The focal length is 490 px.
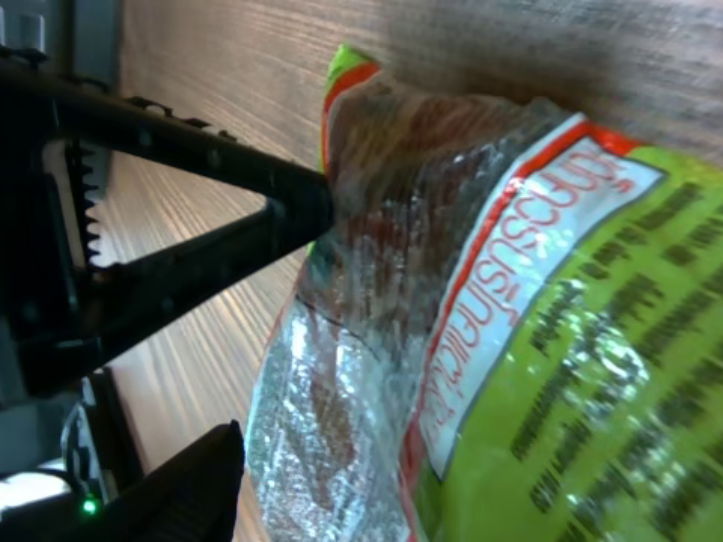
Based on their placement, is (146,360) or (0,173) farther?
(146,360)

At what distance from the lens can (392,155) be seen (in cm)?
10.5

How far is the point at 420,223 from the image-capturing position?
0.094 meters

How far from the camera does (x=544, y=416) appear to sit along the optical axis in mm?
66

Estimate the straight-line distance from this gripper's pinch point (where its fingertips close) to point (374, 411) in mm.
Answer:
9

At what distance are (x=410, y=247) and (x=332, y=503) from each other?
0.202 feet

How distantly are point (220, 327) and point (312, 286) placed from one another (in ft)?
0.406

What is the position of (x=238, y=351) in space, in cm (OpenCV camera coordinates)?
(-5.4, 3.6, 22.0)

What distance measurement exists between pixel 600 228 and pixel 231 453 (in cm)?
7.4

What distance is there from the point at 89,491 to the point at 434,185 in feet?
1.274

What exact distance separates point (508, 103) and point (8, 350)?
0.103m

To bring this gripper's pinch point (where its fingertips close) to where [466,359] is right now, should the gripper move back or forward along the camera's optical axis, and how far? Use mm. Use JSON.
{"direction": "back", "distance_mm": 18}

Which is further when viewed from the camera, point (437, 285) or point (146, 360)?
point (146, 360)

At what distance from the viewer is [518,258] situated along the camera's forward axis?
7.3 cm

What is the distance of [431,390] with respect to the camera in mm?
83

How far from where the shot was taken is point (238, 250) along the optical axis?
0.389ft

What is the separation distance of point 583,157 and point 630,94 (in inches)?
0.73

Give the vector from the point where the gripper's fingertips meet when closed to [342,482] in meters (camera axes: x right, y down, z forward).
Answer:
(-0.010, 0.012, 0.014)

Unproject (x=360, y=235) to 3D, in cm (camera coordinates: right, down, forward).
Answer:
(0.0, -0.8, 11.1)

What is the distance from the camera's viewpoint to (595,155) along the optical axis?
0.241ft

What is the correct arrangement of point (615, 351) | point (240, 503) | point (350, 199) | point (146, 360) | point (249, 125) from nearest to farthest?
point (615, 351) < point (350, 199) < point (249, 125) < point (240, 503) < point (146, 360)

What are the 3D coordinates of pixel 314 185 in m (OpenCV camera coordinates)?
(-0.012, -0.021, 0.123)

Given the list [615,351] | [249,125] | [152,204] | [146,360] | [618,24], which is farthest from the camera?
[146,360]

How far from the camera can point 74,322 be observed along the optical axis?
10.0 cm

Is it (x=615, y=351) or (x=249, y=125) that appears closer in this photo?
(x=615, y=351)

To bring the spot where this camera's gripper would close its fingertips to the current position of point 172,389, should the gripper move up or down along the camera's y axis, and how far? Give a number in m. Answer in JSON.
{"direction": "down", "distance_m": 0.037}

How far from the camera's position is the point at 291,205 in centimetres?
12.2
